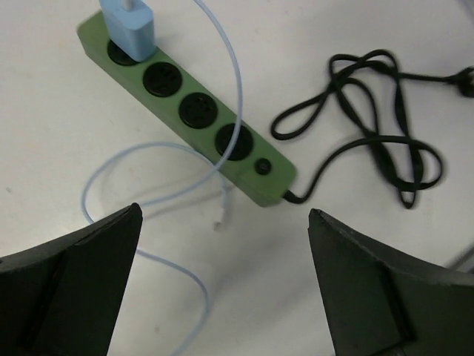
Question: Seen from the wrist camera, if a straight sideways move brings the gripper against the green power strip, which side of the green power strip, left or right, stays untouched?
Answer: left

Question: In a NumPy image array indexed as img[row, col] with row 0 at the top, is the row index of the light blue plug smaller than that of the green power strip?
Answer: yes

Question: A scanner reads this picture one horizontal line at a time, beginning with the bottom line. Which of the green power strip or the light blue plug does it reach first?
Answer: the green power strip

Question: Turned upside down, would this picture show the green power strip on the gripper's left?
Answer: no

